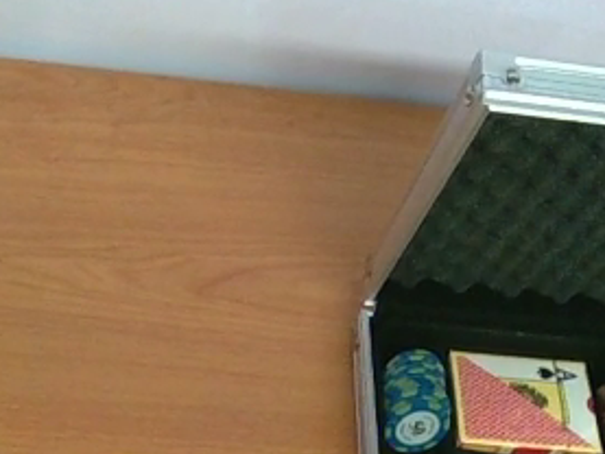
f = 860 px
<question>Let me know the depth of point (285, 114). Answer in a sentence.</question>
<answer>The camera depth at point (285, 114) is 70 cm.</answer>
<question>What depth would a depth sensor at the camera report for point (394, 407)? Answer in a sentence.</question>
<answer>Along the camera's viewing axis, point (394, 407) is 51 cm out.</answer>
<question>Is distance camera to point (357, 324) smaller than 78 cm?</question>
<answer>yes</answer>
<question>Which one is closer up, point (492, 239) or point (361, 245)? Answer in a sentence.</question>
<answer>Measured from the camera, the closer of point (492, 239) and point (361, 245) is point (492, 239).</answer>
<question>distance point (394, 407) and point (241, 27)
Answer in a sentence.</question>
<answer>The vector from point (394, 407) to point (241, 27) has a length of 33 cm.</answer>
